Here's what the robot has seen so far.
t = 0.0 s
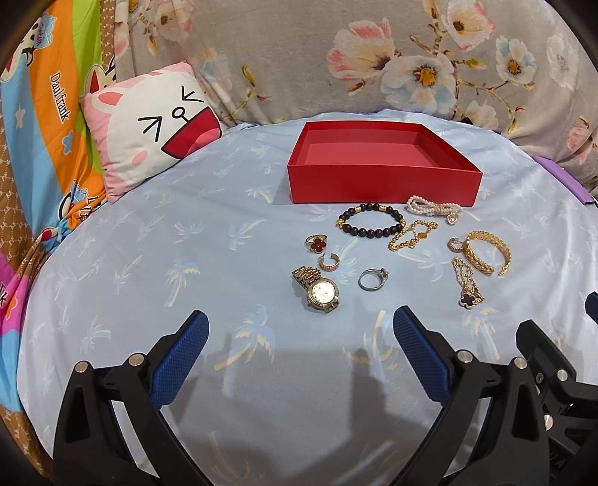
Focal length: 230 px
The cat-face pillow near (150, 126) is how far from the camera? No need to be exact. roughly 398 millimetres
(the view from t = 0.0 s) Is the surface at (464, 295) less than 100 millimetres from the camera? no
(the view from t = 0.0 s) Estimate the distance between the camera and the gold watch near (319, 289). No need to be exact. roughly 163 millimetres
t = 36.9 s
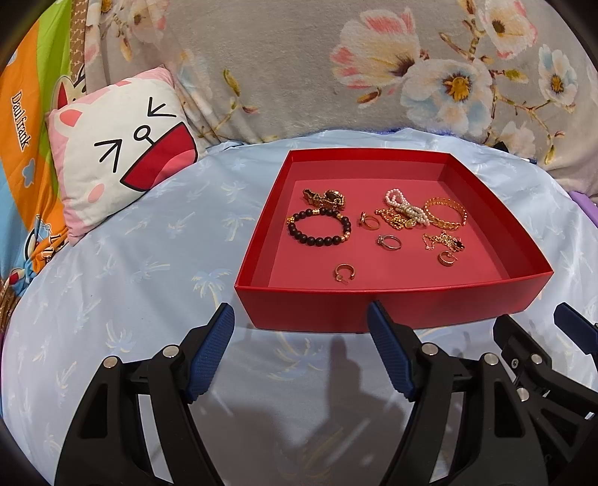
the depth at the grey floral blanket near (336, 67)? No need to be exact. roughly 349 millimetres
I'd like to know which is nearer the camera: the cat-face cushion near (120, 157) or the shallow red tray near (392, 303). the shallow red tray
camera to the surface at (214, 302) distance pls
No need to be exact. roughly 178 millimetres
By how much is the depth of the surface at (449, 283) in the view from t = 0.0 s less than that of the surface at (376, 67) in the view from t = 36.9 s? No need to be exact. 170 millimetres
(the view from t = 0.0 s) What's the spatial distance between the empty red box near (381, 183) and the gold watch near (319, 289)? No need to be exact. roughly 148 millimetres
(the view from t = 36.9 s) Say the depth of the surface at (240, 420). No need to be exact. roughly 104 millimetres
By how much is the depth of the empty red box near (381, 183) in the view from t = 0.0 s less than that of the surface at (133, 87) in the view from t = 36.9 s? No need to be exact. 81 millimetres
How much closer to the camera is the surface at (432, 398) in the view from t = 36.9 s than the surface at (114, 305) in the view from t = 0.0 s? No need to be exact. 128 millimetres
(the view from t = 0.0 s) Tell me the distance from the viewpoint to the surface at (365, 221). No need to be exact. roughly 234 millimetres
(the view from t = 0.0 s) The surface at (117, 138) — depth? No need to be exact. roughly 358 millimetres
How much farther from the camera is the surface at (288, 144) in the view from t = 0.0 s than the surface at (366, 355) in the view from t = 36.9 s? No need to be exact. 316 millimetres
